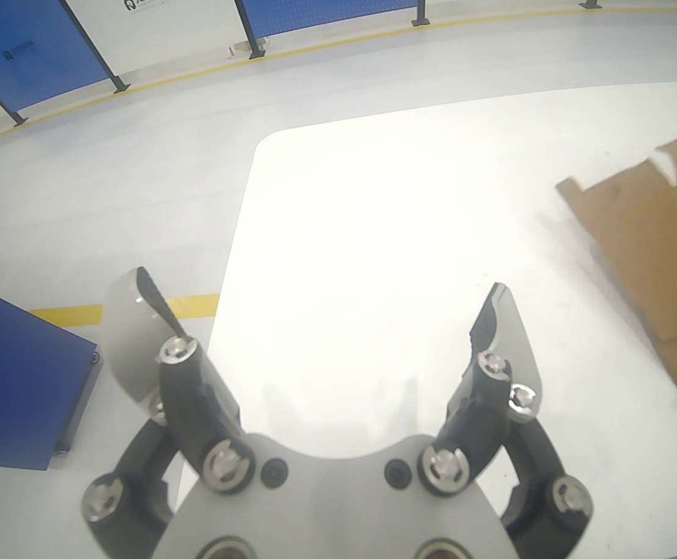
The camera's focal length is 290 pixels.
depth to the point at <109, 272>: 1.45 m.
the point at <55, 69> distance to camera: 2.72 m.
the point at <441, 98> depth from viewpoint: 1.73 m.
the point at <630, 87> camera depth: 0.45 m.
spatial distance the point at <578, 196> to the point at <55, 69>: 4.56 m.
